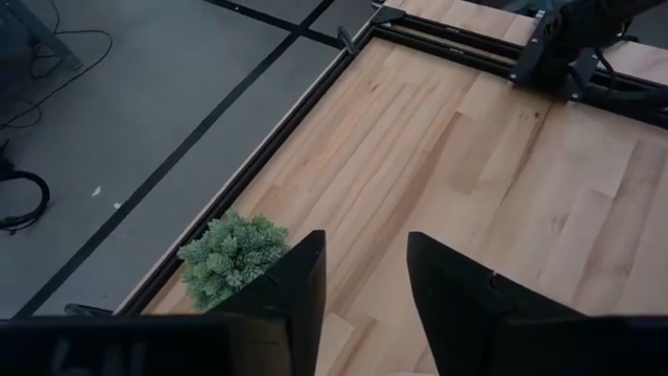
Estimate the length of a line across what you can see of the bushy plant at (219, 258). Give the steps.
Actual size: about 13.1 cm
Endpoints: (186, 283), (270, 222)
Size in the image = sqrt((270 - 186)^2 + (283 - 222)^2) = 104 px
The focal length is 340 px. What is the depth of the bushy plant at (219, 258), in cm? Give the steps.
Depth = focal length * actual size / size in the image = 340 * 13.1 / 104 = 42.8 cm
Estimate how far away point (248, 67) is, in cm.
206.5
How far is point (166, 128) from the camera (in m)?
1.903
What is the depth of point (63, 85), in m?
2.206
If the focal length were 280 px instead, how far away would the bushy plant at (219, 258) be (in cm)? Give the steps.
Depth = focal length * actual size / size in the image = 280 * 13.1 / 104 = 35.3 cm
